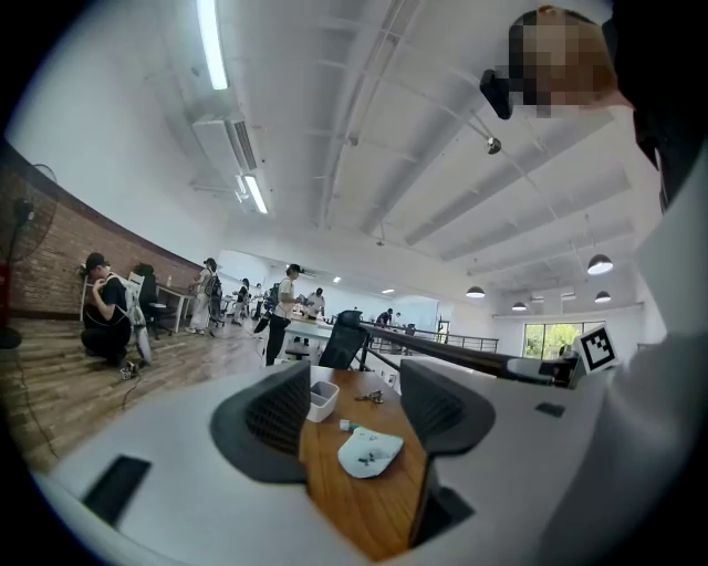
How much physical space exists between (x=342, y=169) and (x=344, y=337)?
2838 mm

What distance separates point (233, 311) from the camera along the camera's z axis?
485.2cm

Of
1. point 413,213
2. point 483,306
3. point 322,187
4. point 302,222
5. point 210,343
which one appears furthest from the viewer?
point 483,306

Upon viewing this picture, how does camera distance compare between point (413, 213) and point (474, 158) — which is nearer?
point (474, 158)

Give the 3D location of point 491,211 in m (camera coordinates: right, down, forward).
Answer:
(2.994, -1.517, 2.885)

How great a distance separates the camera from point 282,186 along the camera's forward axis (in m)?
3.159

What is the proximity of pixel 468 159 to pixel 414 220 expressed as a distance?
6.554 feet

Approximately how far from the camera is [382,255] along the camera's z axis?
15.876 feet

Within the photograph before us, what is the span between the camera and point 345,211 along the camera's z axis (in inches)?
157.03

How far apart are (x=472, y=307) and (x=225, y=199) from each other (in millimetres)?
8197

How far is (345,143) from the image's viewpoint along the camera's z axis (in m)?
1.965

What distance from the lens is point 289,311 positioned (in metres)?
2.333

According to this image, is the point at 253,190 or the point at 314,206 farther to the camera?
the point at 314,206

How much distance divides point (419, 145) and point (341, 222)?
2.843m

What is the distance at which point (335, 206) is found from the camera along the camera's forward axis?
3769 mm

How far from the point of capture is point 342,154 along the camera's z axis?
215.9 cm

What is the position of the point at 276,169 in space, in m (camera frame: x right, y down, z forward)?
(-1.523, -2.155, 2.695)

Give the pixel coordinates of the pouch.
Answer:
(371, 451)
